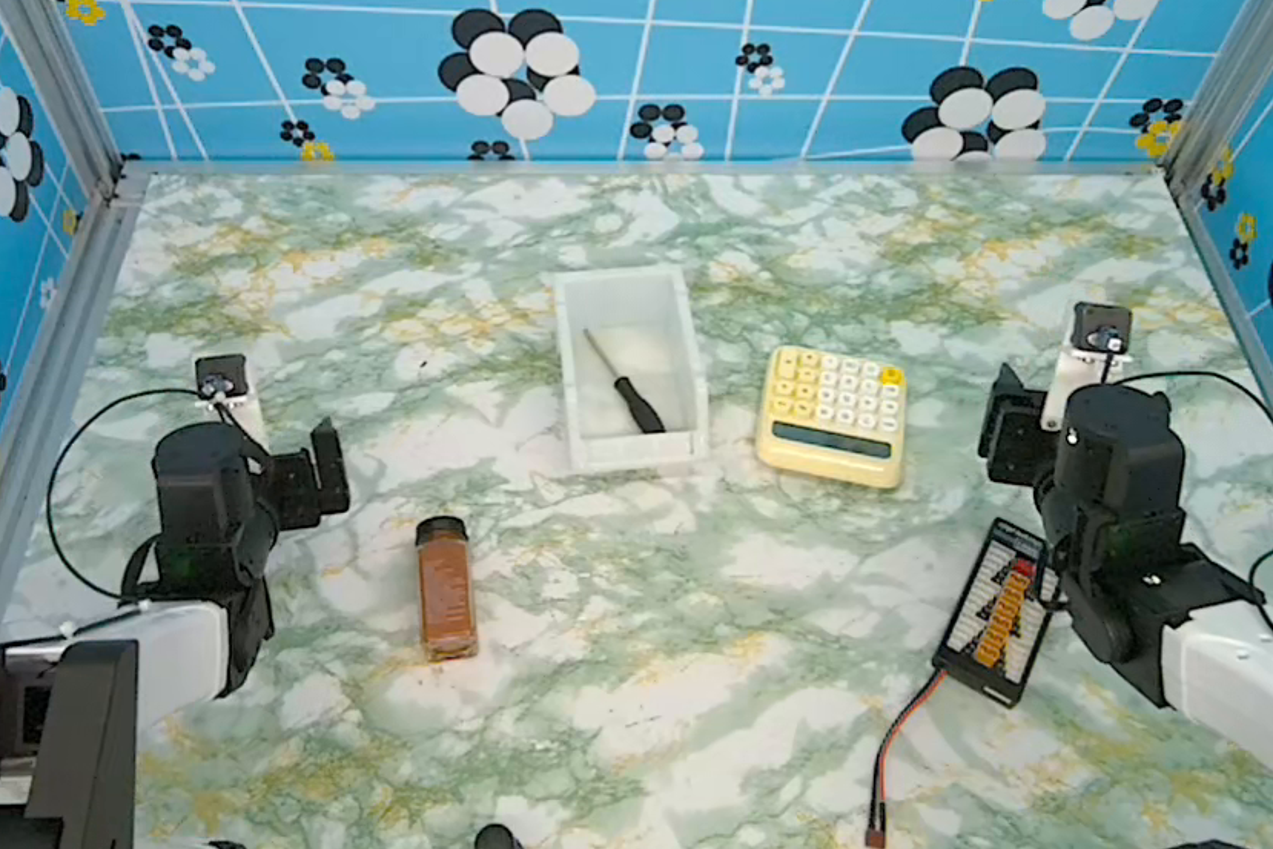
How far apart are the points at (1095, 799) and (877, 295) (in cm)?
47.2
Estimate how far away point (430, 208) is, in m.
1.194
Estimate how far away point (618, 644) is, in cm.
90.0
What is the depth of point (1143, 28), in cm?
112.5
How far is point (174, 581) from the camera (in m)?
0.725
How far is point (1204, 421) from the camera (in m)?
1.023
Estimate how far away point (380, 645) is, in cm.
90.0
